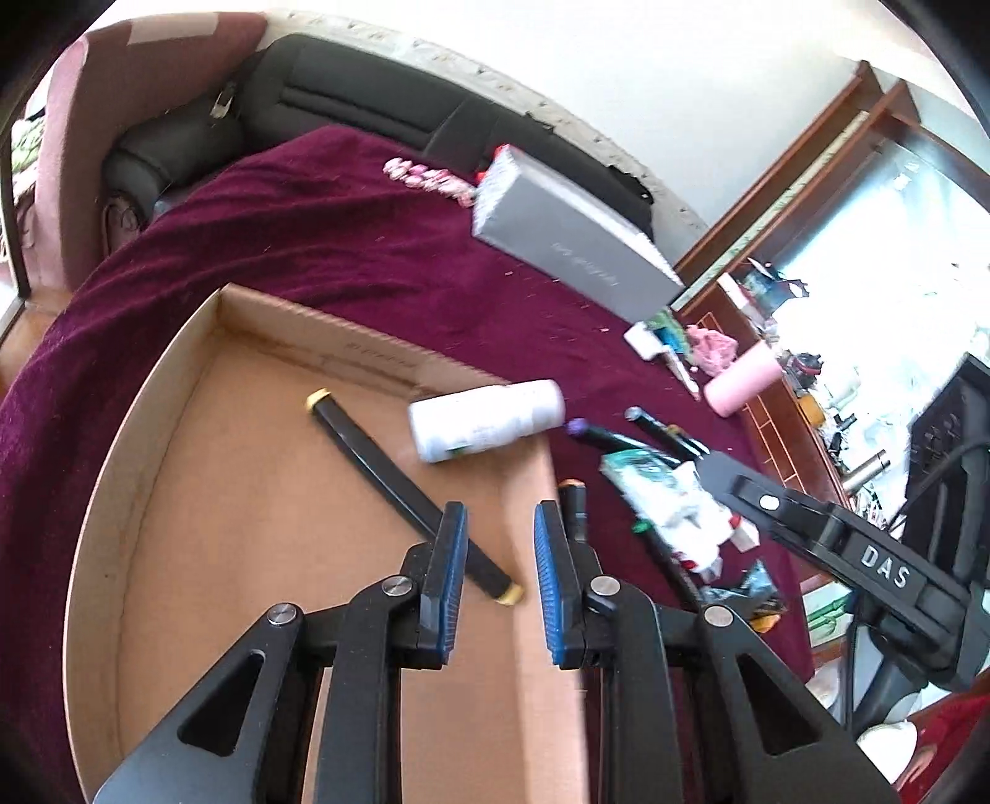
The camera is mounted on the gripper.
Q: Moving sideways, through which edge could the maroon cloth located at (304, 221) leave the frame after the shorter trip: left or right?
A: Left
Q: Relative to the cardboard tray located at (224, 506), is steering to the right a move away from or toward it?
A: Away from
